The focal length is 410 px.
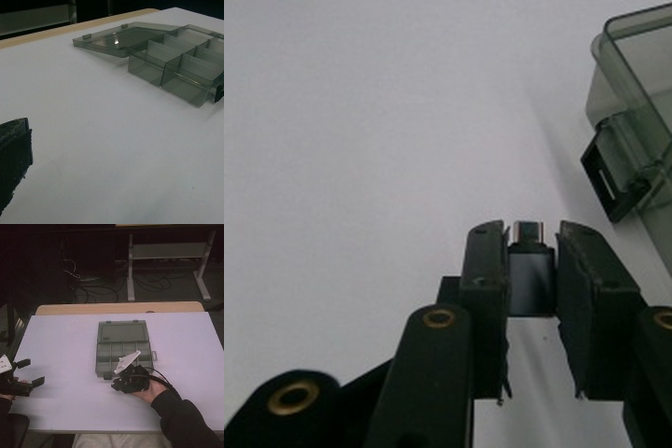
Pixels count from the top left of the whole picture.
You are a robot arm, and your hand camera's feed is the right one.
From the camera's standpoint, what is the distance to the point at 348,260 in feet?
0.48

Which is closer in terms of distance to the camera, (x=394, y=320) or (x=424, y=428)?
(x=424, y=428)

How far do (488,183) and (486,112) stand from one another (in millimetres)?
33

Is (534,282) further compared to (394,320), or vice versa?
(394,320)

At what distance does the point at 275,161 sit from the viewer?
16.8 centimetres

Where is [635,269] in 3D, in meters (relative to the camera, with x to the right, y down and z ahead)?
(0.064, 0.016, 0.131)

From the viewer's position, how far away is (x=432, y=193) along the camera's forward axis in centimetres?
15.3

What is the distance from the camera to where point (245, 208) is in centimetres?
16.1

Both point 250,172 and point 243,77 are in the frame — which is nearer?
point 250,172

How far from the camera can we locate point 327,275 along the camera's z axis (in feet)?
0.48

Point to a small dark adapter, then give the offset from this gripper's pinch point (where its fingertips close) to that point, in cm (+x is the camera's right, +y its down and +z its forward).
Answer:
(527, 273), offset (-0.3, 0.2, -2.2)

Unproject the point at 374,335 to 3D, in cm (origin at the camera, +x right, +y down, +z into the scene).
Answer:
(-2.4, 3.6, 13.5)

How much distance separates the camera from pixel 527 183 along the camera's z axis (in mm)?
149

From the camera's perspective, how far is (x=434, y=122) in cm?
16.6

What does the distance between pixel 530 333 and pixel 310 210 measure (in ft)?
0.30

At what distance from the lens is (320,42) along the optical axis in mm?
192

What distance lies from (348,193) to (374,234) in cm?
2.1

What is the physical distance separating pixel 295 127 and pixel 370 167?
0.04 m

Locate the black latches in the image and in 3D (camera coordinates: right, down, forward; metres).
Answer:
(611, 176), at (0.055, -0.016, 0.132)
